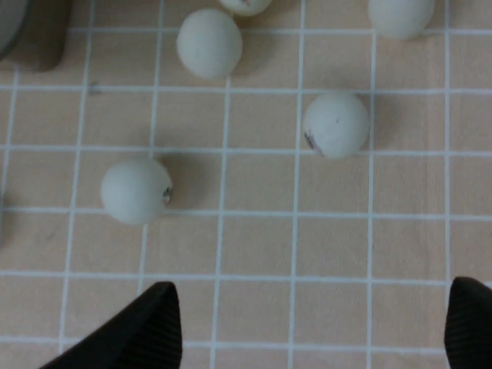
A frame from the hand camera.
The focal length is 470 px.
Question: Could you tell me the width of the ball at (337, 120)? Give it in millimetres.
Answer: 38 millimetres.

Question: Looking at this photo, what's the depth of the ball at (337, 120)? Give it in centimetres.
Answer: 26.3 centimetres.

